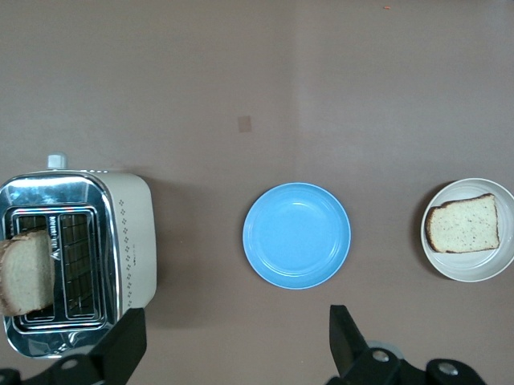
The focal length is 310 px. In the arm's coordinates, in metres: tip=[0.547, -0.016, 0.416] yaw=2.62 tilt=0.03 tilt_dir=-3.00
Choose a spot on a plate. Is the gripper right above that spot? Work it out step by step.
Plate: pixel (297, 234)
Where the gripper would land: (249, 214)
Gap right in the picture ≈ 0.089 m
Gap up in the picture ≈ -0.041 m
Picture right, in the arm's axes = (cos(yaw), sin(yaw)) = (cos(2.62), sin(2.62)) = (-0.867, 0.498)
Picture up, in the arm's axes = (-sin(yaw), cos(yaw)) = (-0.498, -0.867)
Move = gap right * picture right + gap up * picture up = 0.089 * (-0.867, 0.498) + (-0.041) * (-0.498, -0.867) = (-0.057, 0.080) m
Goal = tip + move = (0.547, -0.016) + (-0.057, 0.080) = (0.490, 0.064) m
Length of the move = sqrt((-0.057)^2 + 0.080^2) = 0.098 m
Lined up (within 0.02 m)? 0.098 >= 0.02, so no
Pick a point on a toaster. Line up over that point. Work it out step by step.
Toaster: pixel (95, 212)
Where the gripper would land: (249, 214)
Gap right in the picture ≈ -0.197 m
Gap up in the picture ≈ 0.028 m
Picture right, in the arm's axes = (cos(yaw), sin(yaw)) = (cos(2.62), sin(2.62)) = (-0.867, 0.498)
Picture up, in the arm's axes = (-sin(yaw), cos(yaw)) = (-0.498, -0.867)
Move = gap right * picture right + gap up * picture up = -0.197 * (-0.867, 0.498) + 0.028 * (-0.498, -0.867) = (0.157, -0.122) m
Goal = tip + move = (0.547, -0.016) + (0.157, -0.122) = (0.704, -0.138) m
Length of the move = sqrt(0.157^2 + (-0.122)^2) = 0.199 m
Lined up before moving (within 0.02 m)? 0.199 >= 0.02, so no
